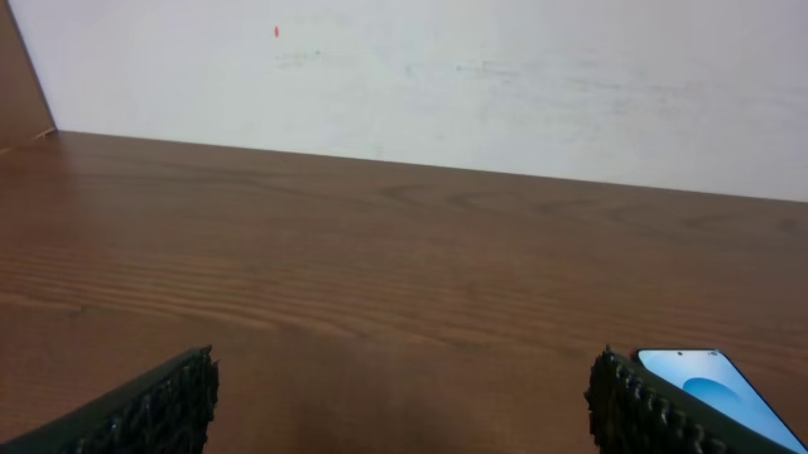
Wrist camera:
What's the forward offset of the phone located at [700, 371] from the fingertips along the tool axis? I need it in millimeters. about 155 mm
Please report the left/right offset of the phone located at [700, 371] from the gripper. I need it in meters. right by 0.220 m
